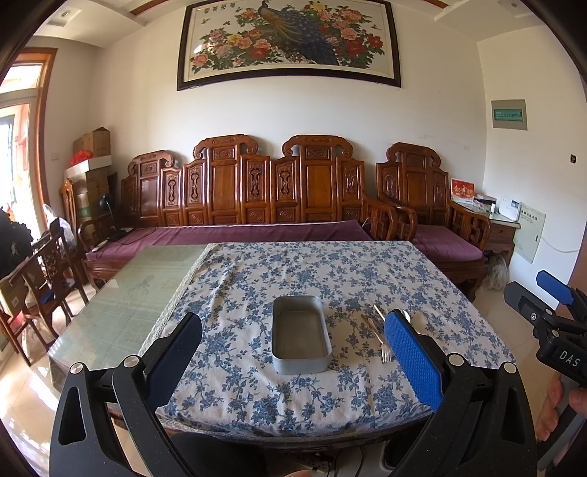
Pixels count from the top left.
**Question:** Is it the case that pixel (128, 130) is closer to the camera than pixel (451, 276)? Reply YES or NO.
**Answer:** NO

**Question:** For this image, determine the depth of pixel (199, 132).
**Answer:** The depth is 1.52m.

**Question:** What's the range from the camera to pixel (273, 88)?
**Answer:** Around 1.40m.

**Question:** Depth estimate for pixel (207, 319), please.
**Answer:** Looks like 0.57m.

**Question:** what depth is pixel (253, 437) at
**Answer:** I'd say 0.32m.

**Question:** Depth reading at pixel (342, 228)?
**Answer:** About 1.52m.

